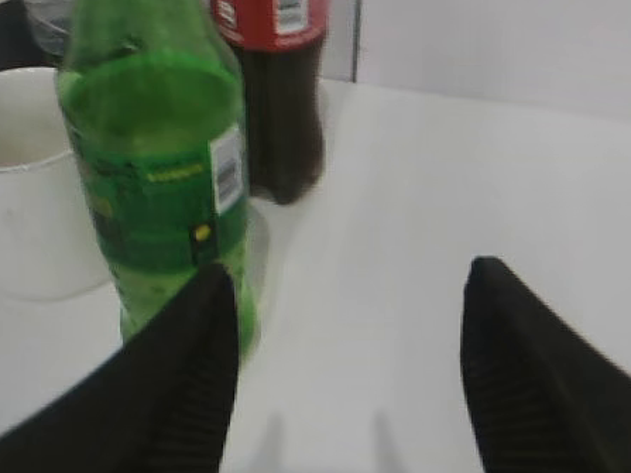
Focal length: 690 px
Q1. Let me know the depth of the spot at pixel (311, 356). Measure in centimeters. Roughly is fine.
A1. The camera is 32 centimeters from the spot at pixel (311, 356).

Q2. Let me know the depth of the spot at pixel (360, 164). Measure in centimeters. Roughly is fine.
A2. Close to 42 centimeters.

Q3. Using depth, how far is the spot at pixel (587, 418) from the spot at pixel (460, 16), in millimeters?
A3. Looks like 404 millimeters.

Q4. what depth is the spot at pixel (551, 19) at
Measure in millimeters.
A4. The depth is 424 millimeters.

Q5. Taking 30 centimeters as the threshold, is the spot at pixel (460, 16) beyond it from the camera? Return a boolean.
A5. True

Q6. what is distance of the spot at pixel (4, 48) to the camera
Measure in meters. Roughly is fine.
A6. Roughly 0.43 meters from the viewpoint.

